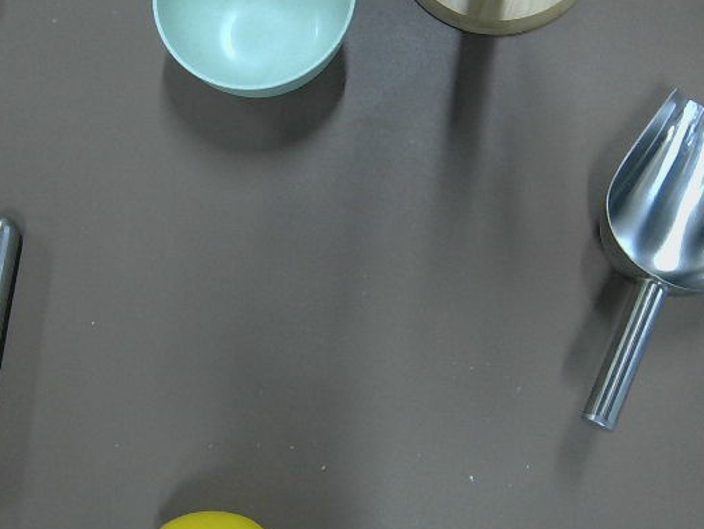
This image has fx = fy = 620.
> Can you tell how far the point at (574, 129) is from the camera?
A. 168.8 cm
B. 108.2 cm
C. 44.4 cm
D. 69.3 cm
C.
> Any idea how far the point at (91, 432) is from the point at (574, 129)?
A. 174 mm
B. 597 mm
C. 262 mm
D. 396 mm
D.
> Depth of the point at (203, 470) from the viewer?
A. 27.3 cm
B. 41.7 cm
B.
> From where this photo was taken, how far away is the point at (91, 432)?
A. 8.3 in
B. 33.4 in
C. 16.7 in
C.
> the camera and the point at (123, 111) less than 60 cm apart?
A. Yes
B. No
A.
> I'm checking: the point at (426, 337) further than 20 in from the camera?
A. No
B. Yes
A.
